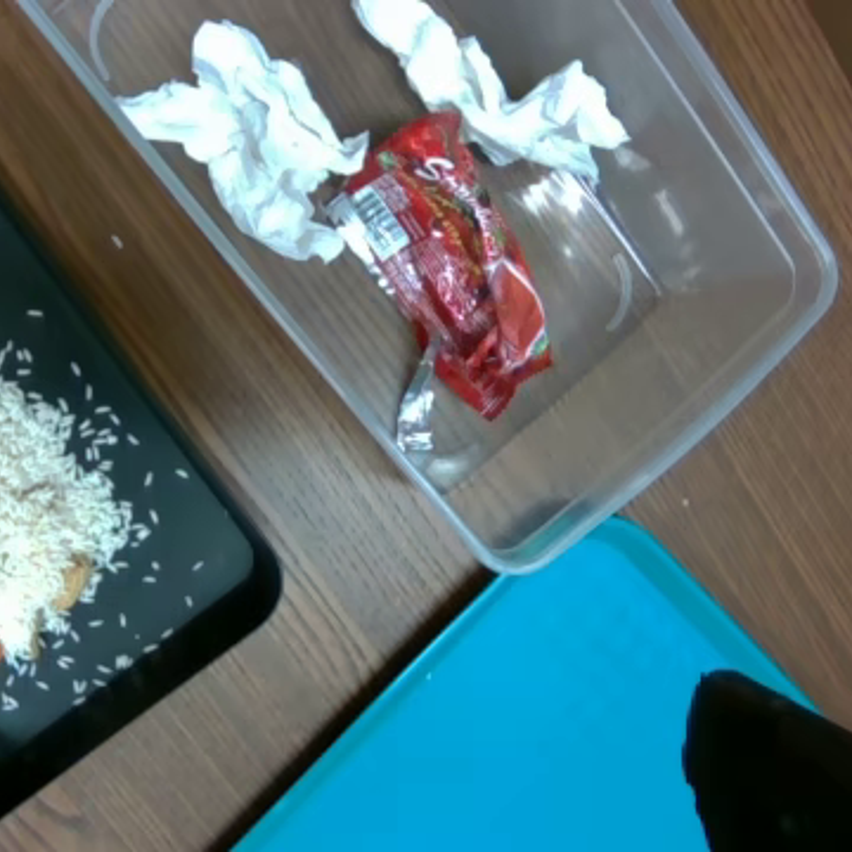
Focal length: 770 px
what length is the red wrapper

Roughly 12.3cm.

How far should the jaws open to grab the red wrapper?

Approximately 6.3cm.

